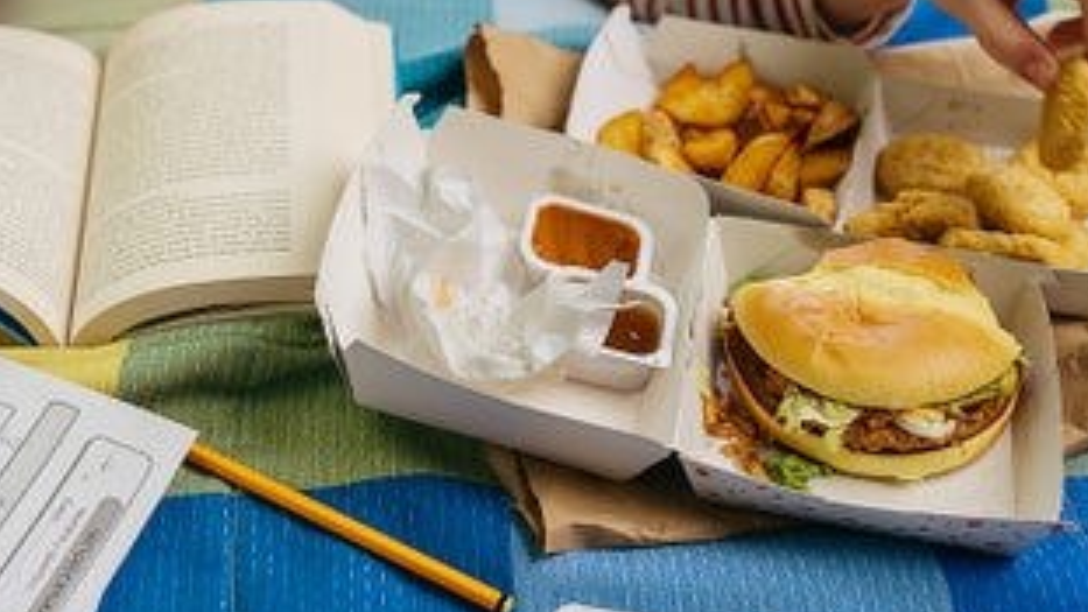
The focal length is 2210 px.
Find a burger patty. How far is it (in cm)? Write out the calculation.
Location: (865, 421)
Edge pixels: (729, 354), (981, 431)
Apparent size = √((981 − 729)² + (431 − 354)²) = 264 px
True size ≈ 9.2 cm
Depth = focal length × true size ÷ apparent size = 2210 × 9.2 ÷ 264 = 77.0 cm
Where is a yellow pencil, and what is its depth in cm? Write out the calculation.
Location: (351, 529)
Edge pixels: (190, 449), (512, 610)
Apparent size = √((512 − 190)² + (610 − 449)²) = 360 px
True size ≈ 12.5 cm
Depth = focal length × true size ÷ apparent size = 2210 × 12.5 ÷ 360 = 76.7 cm
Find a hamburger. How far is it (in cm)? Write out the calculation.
Location: (876, 361)
Edge pixels: (725, 333), (1019, 386)
Apparent size = √((1019 − 725)² + (386 − 333)²) = 299 px
True size ≈ 10.5 cm
Depth = focal length × true size ÷ apparent size = 2210 × 10.5 ÷ 299 = 77.6 cm
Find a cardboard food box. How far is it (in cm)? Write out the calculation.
Location: (669, 396)
Edge pixels: (334, 229), (1054, 480)
Apparent size = √((1054 − 334)² + (480 − 229)²) = 762 px
True size ≈ 27.5 cm
Depth = focal length × true size ÷ apparent size = 2210 × 27.5 ÷ 762 = 79.8 cm
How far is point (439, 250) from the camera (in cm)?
82.2
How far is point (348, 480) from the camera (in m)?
0.798
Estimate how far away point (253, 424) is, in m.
0.816
